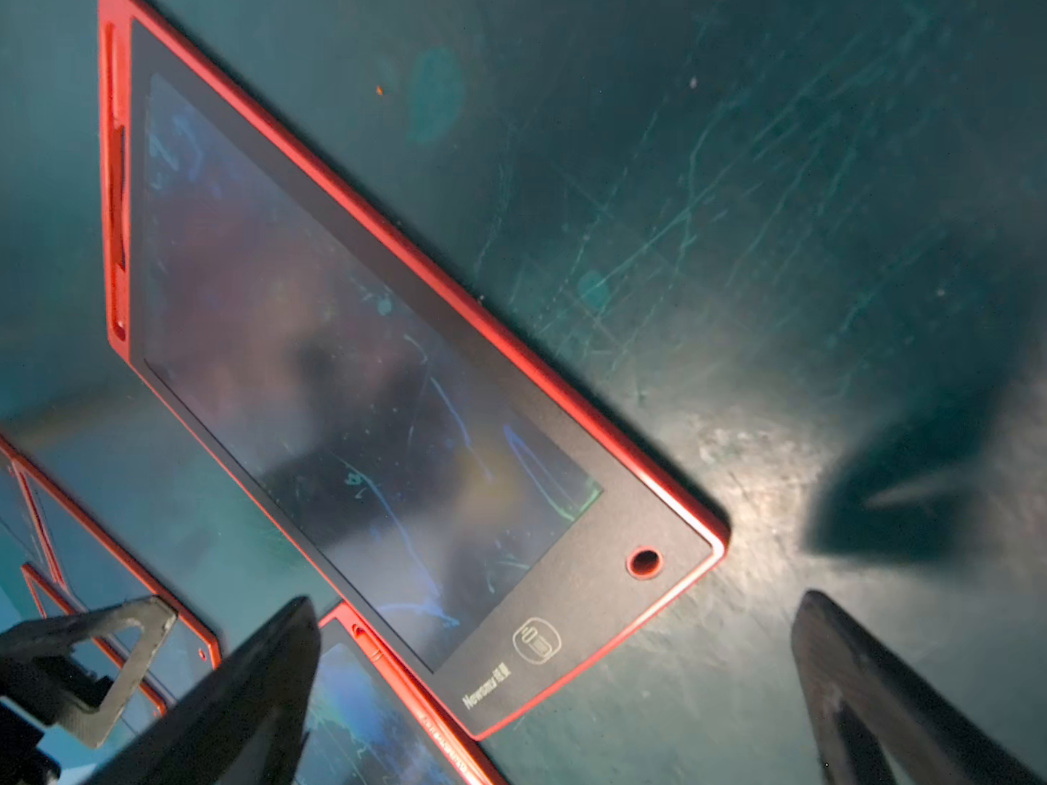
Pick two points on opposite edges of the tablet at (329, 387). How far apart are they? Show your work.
Actual span ≈ 23.1 cm
Endpoints: (102, 182), (615, 645)
Span in the image = sqrt((615 - 102)^2 + (645 - 182)^2) = 691 px
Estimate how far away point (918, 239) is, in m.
0.078
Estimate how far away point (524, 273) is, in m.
0.113
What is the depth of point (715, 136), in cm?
8.6
